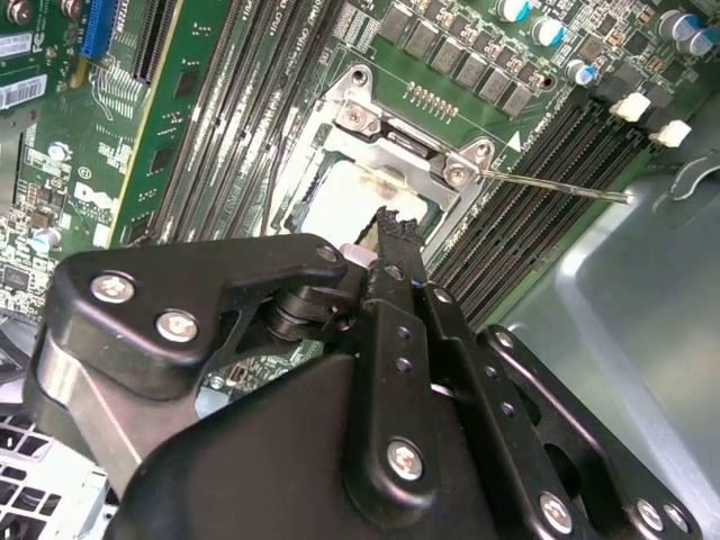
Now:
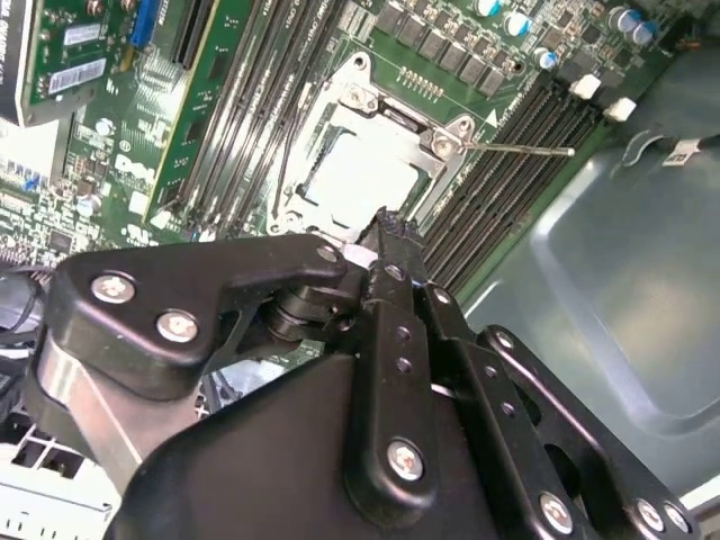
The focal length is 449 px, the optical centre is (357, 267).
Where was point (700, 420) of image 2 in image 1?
out of view
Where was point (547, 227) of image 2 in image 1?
[575, 262]
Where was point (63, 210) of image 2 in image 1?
[17, 245]
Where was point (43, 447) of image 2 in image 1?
out of view
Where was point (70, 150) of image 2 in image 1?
[20, 177]
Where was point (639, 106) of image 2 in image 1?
[694, 130]
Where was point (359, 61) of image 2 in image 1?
[358, 75]
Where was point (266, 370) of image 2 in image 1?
hidden
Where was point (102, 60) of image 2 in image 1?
[42, 76]
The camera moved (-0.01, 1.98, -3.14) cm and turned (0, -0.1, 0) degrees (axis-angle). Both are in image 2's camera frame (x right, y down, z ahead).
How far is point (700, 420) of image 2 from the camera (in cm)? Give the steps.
Match in image 1: out of view, so can't triangulate
Depth ~ 12.7 cm
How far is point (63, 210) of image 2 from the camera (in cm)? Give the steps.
Match in image 1: (17, 245)
Lens distortion: small
With the camera's turn undone = (17, 245) rotated by (0, 0.1, 0) degrees = (18, 245)
Shift in x = 18 - 63 = -45 px
Pixels from centre = 18 - 357 = -339 px
Depth = (focal length * move right - pixels from centre * move ahead) / shift = (449 * (-0.01) - (-339) * (-3.14)) / (-45) = (-4.49 - 1064.46) / (-45) = -1068.95 / (-45) = 23.8 cm
